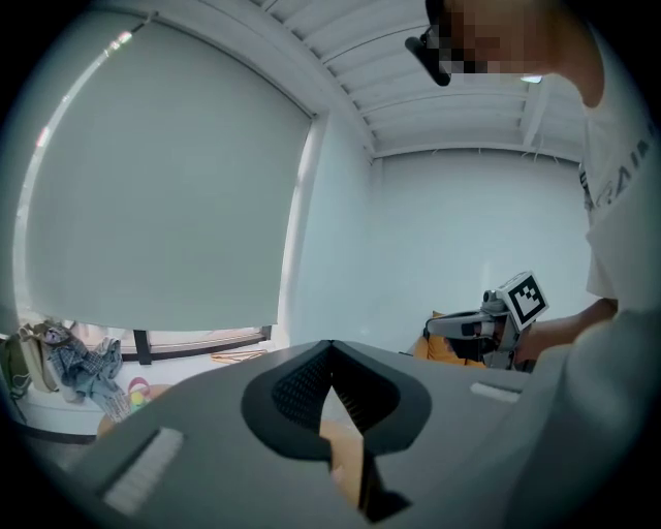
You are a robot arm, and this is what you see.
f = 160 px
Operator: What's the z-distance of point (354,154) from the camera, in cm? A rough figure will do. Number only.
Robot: 155
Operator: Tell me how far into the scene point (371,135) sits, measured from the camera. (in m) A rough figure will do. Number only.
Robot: 1.65
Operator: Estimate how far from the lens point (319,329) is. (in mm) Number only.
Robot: 1344
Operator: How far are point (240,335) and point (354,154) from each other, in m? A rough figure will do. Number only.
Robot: 2.14
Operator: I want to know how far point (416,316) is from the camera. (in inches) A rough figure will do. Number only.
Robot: 60
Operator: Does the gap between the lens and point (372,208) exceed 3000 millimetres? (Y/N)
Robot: N
